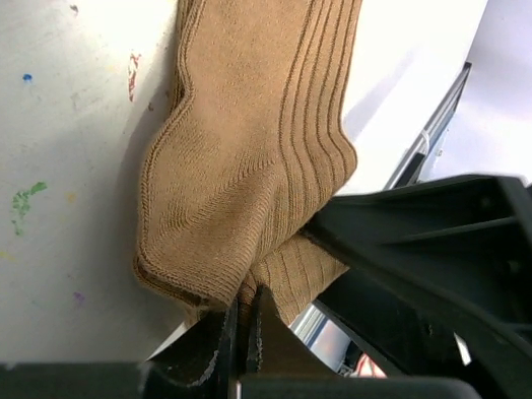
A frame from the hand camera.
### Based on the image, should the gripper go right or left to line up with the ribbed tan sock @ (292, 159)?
Right

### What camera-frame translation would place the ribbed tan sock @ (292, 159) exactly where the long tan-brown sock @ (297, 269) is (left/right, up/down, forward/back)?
Right: 3 millimeters; down: 39 millimeters; forward: 16 millimeters

